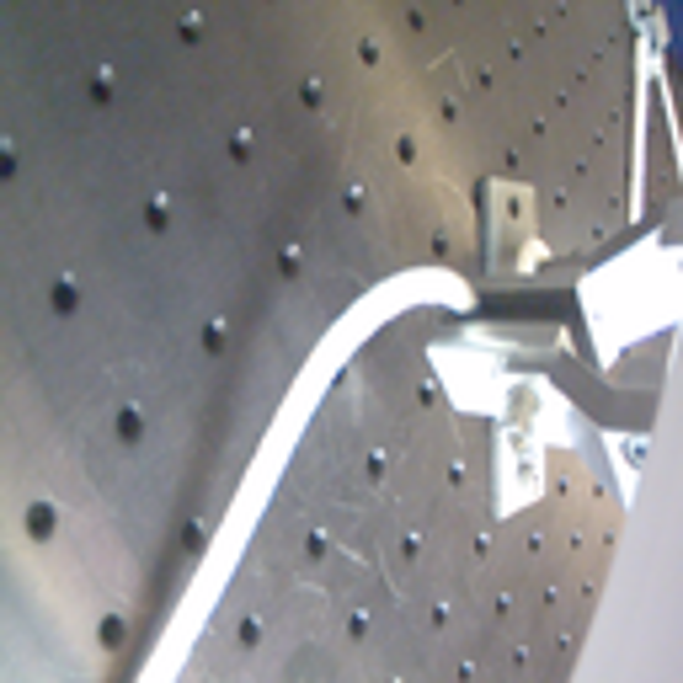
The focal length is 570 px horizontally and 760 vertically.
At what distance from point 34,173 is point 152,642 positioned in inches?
3.18

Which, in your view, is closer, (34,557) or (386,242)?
(34,557)

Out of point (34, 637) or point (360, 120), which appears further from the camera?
point (360, 120)

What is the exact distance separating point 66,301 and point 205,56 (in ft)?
0.178

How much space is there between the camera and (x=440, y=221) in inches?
6.89

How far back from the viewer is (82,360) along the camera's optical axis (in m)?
0.110

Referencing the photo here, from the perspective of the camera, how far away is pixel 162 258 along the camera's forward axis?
121mm

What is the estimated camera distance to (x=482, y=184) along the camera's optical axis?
18.6 centimetres

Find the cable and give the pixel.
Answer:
[296,429]

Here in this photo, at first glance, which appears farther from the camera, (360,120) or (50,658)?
(360,120)

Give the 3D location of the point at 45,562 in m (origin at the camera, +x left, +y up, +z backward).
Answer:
(0.061, -0.034, -0.104)

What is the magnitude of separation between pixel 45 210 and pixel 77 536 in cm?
5.1

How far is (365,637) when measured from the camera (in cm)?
15.6

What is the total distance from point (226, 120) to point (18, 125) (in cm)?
4.9

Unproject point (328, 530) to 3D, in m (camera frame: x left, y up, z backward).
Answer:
(0.003, -0.037, -0.148)

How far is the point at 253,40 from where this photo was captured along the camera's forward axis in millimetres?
135

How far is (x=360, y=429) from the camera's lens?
15.5 cm

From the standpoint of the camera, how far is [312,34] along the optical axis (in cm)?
14.5
